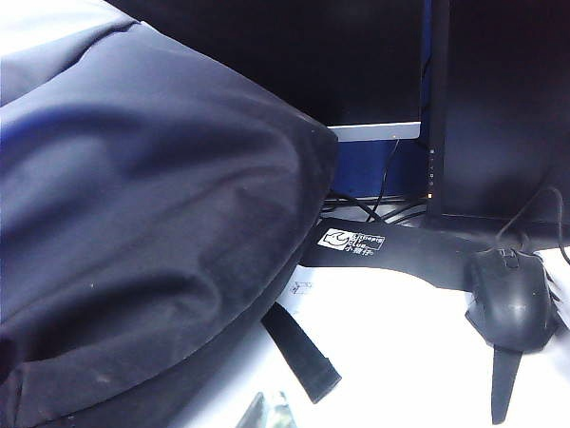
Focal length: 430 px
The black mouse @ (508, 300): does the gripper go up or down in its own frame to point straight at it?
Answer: down
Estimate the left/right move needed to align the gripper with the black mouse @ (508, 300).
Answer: right by 16.8 cm
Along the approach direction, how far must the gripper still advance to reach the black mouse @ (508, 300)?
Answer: 21.3 cm
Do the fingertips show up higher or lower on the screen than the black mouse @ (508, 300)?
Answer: lower
